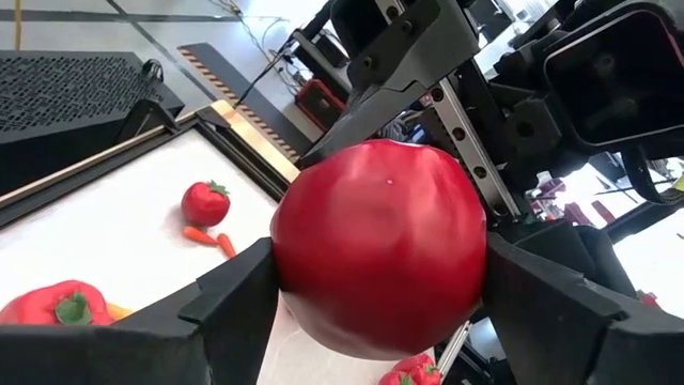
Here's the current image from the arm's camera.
(1) How far away from the viewer does the spot at pixel (459, 302) sit?
Solution: Looks like 8.8 cm.
(2) Distance of the spot at pixel (373, 19) from the lens?
Solution: Maybe 14.8 cm.
(3) What's the camera depth reading for the spot at pixel (226, 40)?
Solution: About 313.2 cm.
